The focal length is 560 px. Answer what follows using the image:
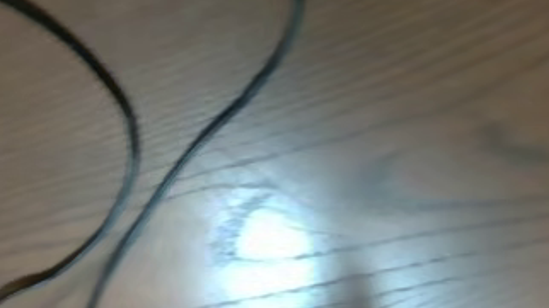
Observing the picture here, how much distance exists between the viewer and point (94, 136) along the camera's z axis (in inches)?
12.86

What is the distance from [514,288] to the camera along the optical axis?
1.098ft

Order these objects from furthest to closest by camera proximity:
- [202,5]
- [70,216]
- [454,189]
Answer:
1. [70,216]
2. [454,189]
3. [202,5]

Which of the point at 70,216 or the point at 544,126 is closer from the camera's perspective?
the point at 544,126

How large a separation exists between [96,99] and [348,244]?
0.556 feet

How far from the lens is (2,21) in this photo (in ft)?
1.016

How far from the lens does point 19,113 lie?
0.326 meters

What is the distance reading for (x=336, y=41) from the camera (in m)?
0.297

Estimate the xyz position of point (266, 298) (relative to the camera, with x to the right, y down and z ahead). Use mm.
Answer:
(-4, 93, 352)

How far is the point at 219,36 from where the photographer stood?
0.302 m

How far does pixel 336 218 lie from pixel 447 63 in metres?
0.110

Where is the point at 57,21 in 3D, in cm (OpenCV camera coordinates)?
(-11.6, -7.1, 30.7)

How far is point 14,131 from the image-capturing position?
0.330m

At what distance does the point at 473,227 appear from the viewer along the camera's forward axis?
32.4 centimetres

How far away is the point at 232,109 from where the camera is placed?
1.030ft

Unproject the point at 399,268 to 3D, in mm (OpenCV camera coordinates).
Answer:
(78, 71, 337)

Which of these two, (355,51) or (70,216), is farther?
(70,216)

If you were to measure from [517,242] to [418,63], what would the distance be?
127 millimetres

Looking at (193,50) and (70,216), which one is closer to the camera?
(193,50)

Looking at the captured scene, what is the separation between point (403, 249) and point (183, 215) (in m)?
0.135

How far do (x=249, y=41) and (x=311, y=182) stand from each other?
88mm

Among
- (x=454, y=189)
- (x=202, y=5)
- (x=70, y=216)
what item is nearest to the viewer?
(x=202, y=5)

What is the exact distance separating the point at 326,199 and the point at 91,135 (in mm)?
141
